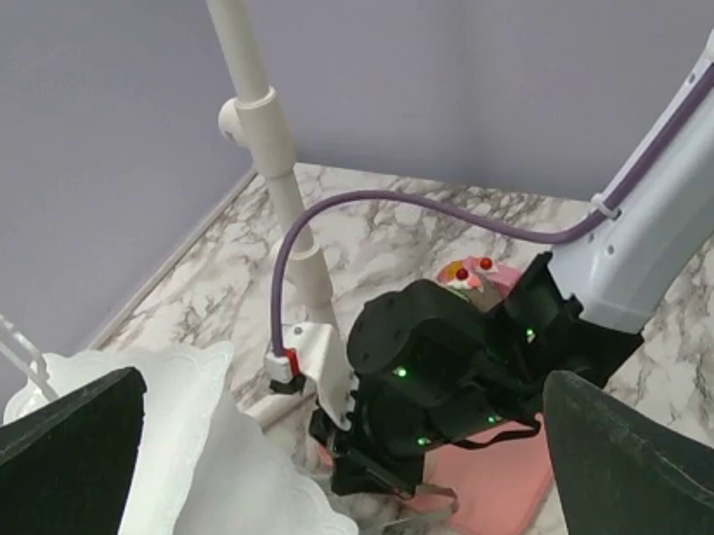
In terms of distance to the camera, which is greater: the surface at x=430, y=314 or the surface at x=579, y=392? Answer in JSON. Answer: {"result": "surface at x=430, y=314"}
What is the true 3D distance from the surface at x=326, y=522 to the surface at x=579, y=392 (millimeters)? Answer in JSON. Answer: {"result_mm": 360}
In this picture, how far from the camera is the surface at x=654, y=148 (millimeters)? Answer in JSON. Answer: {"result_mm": 362}
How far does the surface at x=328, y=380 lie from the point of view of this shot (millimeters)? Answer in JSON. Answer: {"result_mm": 476}
